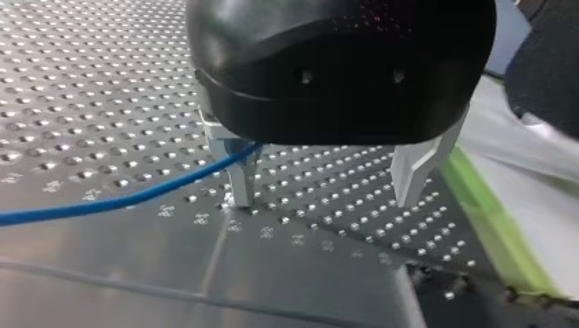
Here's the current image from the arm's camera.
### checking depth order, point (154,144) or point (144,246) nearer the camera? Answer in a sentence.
I'd say point (144,246).

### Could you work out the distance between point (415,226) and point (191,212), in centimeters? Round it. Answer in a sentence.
It's about 17 cm.

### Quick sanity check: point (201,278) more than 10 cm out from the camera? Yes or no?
yes

